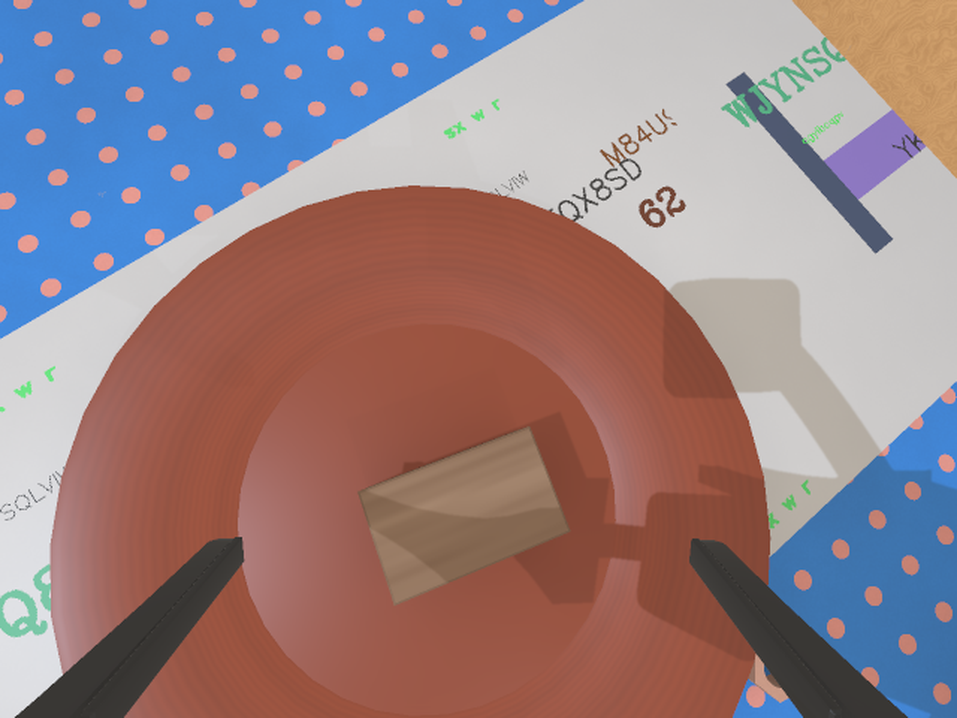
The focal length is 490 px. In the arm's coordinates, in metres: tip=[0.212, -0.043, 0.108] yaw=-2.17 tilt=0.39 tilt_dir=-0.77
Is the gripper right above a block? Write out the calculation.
Block: pixel (462, 513)
Spot straight below the gripper: (460, 526)
Error right in the picture ~ 0.000 m
Error up in the picture ~ 0.004 m
Picture right, in the arm's axes = (cos(yaw), sin(yaw)) = (cos(-2.17), sin(-2.17)) = (-0.564, -0.826)
Picture up, in the arm's axes = (-sin(yaw), cos(yaw)) = (0.826, -0.564)
Move = error right * picture right + error up * picture up = 0.000 * (-0.564, -0.826) + 0.004 * (0.826, -0.564) = (0.003, -0.002) m
New position = tip + move = (0.212, -0.043) + (0.003, -0.002) = (0.215, -0.045) m
Length of the move = sqrt(0.003**2 + (-0.002)**2) = 0.004 m
Lined up (within 0.02 m)? 0.004 < 0.02, so yes
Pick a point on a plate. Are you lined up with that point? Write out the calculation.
Plate: pixel (379, 391)
Spot straight below the gripper: (460, 526)
Error right in the picture ~ -0.025 m
Error up in the picture ~ 0.039 m
Picture right, in the arm's axes = (cos(yaw), sin(yaw)) = (cos(-2.17), sin(-2.17)) = (-0.564, -0.826)
Picture up, in the arm's axes = (-sin(yaw), cos(yaw)) = (0.826, -0.564)
Move = error right * picture right + error up * picture up = -0.025 * (-0.564, -0.826) + 0.039 * (0.826, -0.564) = (0.046, -0.001) m
New position = tip + move = (0.212, -0.043) + (0.046, -0.001) = (0.258, -0.044) m
Length of the move = sqrt(0.046**2 + (-0.001)**2) = 0.046 m
Lined up (within 0.02 m)? 0.046 >= 0.02, so no
